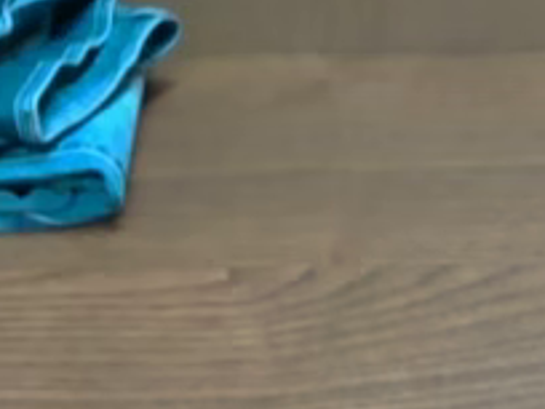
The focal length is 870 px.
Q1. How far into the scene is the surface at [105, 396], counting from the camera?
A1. It's about 35.3 cm away.

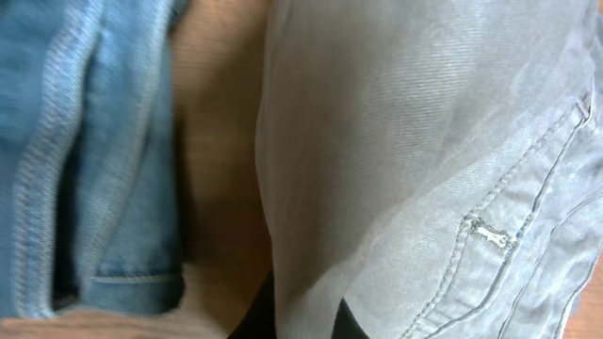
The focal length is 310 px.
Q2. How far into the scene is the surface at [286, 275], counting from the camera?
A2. It's about 8.2 cm away.

